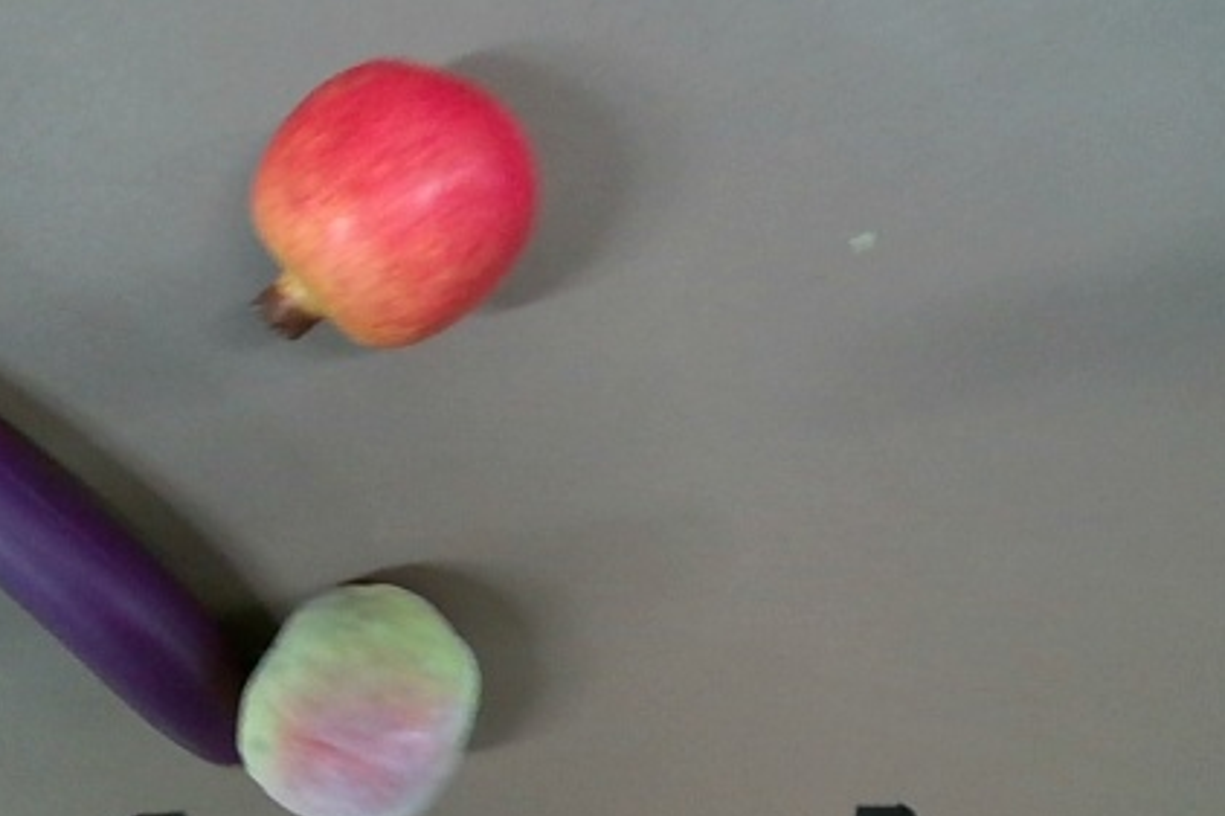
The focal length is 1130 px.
**To look directly at the apple, should a person sharing the camera's viewpoint turn right or left?**
left

**In a 1x2 grid whose cells are indexed by increasing x, which cell contains the apple, column 1 or column 0?**
column 0

